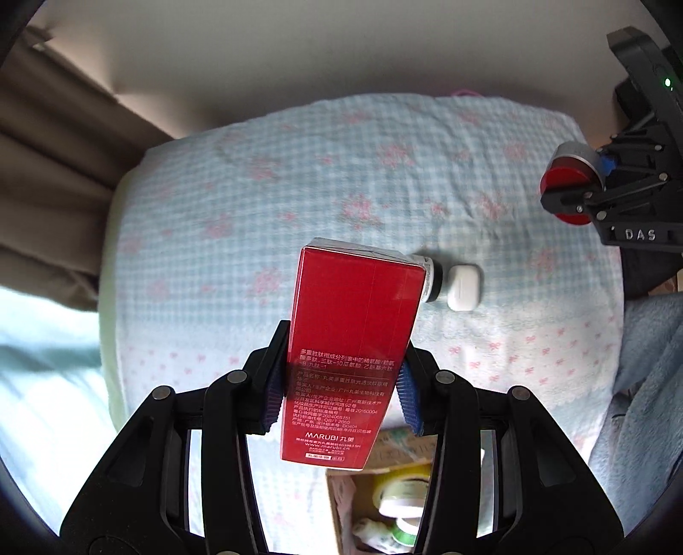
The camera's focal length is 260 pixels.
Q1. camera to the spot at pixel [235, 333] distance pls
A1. The spot at pixel [235, 333] is at a depth of 34.3 cm.

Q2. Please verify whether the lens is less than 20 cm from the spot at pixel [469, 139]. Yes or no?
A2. No.

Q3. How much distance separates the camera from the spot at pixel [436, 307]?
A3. The spot at pixel [436, 307] lies at roughly 32.2 cm from the camera.

